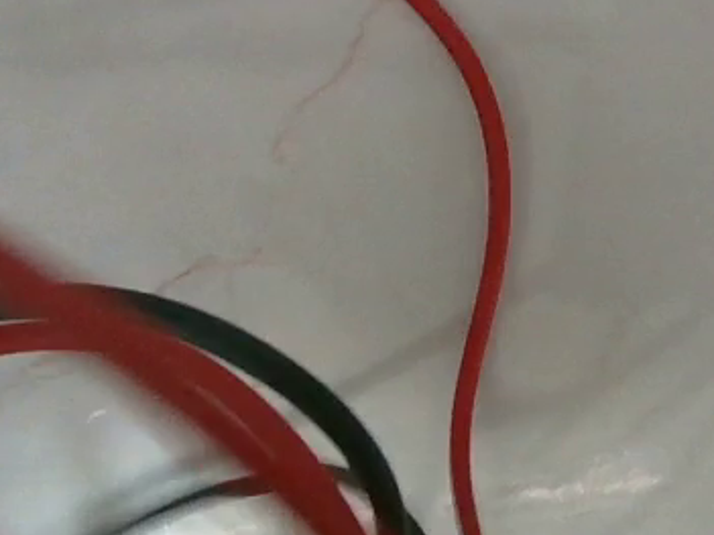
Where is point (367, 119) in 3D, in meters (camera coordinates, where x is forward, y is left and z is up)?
(0.118, -0.002, 0.022)

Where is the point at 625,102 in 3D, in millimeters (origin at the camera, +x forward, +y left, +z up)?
(112, -39, 24)

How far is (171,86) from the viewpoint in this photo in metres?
0.122

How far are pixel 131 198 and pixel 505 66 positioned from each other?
0.060m

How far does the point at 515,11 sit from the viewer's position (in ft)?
0.367

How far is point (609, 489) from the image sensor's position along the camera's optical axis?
124mm

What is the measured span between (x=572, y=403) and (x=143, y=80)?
0.081 m

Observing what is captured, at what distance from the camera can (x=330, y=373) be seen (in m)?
0.128

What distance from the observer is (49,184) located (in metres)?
0.129

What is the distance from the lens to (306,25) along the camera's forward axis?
0.384 feet

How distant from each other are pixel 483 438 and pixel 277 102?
0.061m

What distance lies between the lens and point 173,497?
13.7 centimetres

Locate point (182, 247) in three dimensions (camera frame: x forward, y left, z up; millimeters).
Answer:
(127, 26, 3)

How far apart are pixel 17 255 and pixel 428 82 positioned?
0.227ft

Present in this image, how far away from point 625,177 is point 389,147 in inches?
1.37

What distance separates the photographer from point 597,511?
4.94 inches

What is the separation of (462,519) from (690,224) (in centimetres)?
6.0

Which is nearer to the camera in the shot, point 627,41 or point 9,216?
point 627,41

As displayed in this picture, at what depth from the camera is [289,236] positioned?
0.124 m
